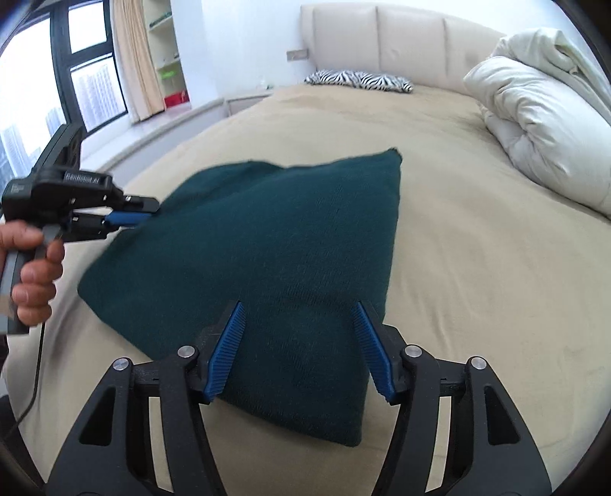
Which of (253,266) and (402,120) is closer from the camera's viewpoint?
(253,266)

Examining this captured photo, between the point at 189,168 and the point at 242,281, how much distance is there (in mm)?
348

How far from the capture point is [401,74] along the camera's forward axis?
3.876ft

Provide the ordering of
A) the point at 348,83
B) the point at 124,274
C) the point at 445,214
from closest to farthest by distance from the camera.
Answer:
the point at 124,274 → the point at 445,214 → the point at 348,83

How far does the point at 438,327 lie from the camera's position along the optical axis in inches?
6.04

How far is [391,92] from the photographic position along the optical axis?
2.957 ft

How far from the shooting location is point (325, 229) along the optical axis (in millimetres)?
189

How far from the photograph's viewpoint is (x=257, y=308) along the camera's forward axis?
15.2 centimetres

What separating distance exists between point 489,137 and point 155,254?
78.6cm

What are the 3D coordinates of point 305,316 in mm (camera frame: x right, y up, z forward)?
(1, -39, 146)

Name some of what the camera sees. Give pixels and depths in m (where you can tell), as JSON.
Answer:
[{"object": "padded cream headboard", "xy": [401, 41]}, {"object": "wide bed", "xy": [477, 267], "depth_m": 0.186}, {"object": "zebra-print pillow", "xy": [359, 81], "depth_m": 1.028}, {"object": "bunched white duvet", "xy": [542, 126]}]

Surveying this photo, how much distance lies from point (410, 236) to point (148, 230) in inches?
10.89

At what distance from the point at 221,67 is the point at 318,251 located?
85.48 inches

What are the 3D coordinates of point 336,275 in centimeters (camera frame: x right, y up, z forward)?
(2.3, -1.5, 16.3)

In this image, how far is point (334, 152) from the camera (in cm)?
36.3

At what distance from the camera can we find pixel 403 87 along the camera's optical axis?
36.89 inches

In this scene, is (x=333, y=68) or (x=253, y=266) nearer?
(x=253, y=266)

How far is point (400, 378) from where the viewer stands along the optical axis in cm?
7.0
